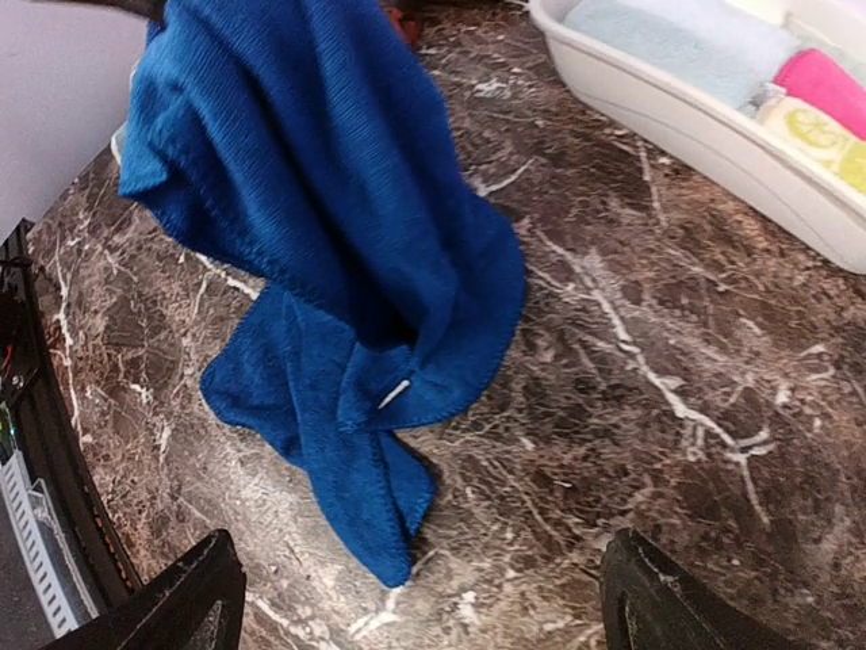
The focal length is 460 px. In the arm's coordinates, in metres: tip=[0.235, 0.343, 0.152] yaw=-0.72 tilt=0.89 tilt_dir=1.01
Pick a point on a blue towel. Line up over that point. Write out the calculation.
Blue towel: at (290, 148)
Going straight down, the gripper lands at: (479, 540)
Offset right in the picture ~ -0.033 m
Offset up in the picture ~ 0.106 m
Picture right, in the arm's axes = (cos(yaw), sin(yaw)) = (cos(-0.72), sin(-0.72)) = (0.752, -0.659)
Picture up, in the arm's axes = (-sin(yaw), cos(yaw)) = (0.659, 0.752)
Move = offset right * picture right + offset up * picture up = -0.033 * (0.752, -0.659) + 0.106 * (0.659, 0.752) = (0.045, 0.101) m
Goal = tip + move = (0.235, 0.343) + (0.045, 0.101) = (0.280, 0.444) m
Length of the move = sqrt(0.045**2 + 0.101**2) = 0.111 m
Lined up before the move (within 0.02 m)? 0.111 >= 0.02, so no
